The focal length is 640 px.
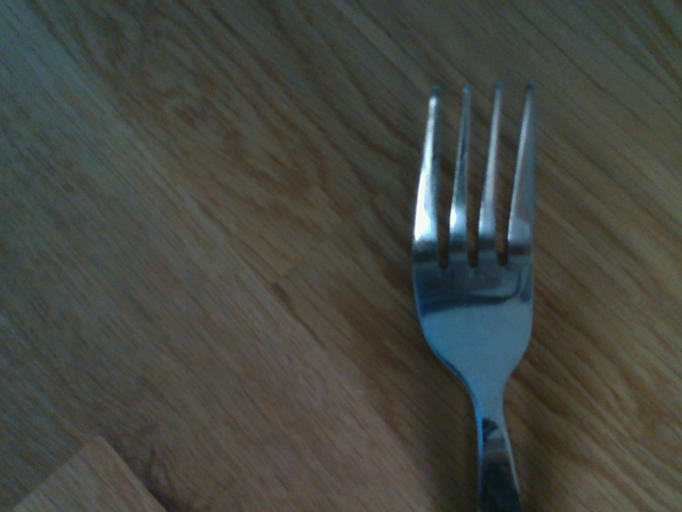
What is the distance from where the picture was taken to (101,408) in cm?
15.1

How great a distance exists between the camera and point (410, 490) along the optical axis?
0.149 metres

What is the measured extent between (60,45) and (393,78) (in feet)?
0.261

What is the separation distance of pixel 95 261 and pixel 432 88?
0.292 ft

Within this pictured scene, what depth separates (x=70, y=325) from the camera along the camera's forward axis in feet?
0.497

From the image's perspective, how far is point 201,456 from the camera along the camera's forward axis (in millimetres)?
150

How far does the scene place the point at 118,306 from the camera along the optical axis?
0.152m

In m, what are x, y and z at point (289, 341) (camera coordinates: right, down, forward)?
(-0.012, 0.021, 0.151)

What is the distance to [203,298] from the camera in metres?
0.151

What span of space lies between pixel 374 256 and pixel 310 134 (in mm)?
33

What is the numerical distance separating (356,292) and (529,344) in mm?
41

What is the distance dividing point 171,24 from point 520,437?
0.415 feet

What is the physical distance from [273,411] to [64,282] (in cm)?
5.7

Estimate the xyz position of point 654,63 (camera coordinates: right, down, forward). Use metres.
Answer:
(0.073, -0.044, 0.153)

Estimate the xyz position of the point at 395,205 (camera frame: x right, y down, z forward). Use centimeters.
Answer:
(1.3, -1.1, 15.2)

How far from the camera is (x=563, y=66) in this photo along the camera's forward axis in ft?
0.502

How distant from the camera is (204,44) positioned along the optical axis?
0.154 meters

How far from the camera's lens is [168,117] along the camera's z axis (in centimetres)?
15.4
